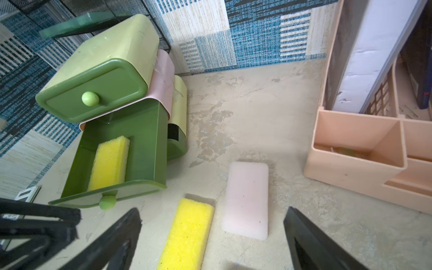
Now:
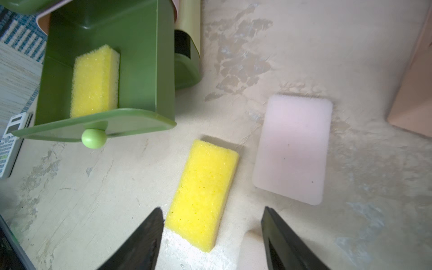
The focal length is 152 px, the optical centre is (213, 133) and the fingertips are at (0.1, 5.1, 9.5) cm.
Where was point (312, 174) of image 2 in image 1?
[259, 216]
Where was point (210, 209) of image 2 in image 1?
[191, 255]
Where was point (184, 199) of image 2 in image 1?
[171, 249]
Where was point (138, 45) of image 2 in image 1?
[143, 134]
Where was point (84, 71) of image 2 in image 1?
[104, 153]
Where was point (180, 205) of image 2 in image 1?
[168, 256]
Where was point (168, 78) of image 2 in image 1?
[162, 157]
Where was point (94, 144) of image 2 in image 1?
[107, 206]
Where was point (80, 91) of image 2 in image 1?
[99, 167]
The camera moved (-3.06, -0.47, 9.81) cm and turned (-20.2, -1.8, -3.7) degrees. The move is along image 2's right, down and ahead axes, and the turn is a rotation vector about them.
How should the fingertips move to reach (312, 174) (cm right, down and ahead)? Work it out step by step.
Match in image 1: (259, 216)
Lens distortion: small
With the camera's turn undone = (259, 216) rotated by (20.2, 1.8, 3.7) degrees = (255, 159)
Parallax in x = 255 - 312 = -57 px
Pixels from centre = 255 - 213 = 42 px
Depth = (focal length * move right - pixels from centre * move ahead) / parallax = (152 * (-3.06) - 42 * 9.81) / (-57) = (-465.12 - 412.02) / (-57) = -877.14 / (-57) = 15.4 cm
Right of the camera ~ 10.0 cm
Down from the camera ~ 3.9 cm
From the fingertips = (right, down, depth) - fingertips = (10.0, 3.9, 15.4) - (0.1, 5.1, 9.5) = (9.9, -1.2, 5.9) cm
Between the fingers? no
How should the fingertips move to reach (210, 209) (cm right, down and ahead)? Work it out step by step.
Match in image 1: (191, 255)
Lens distortion: small, but non-square pixels can throw off triangulation
Estimated depth ~ 19.0 cm
Right of the camera ~ -0.4 cm
Down from the camera ~ 8.8 cm
From the fingertips = (right, down, depth) - fingertips = (-0.4, 8.8, 19.0) - (0.1, 5.1, 9.5) = (-0.5, 3.7, 9.5) cm
Between the fingers? no
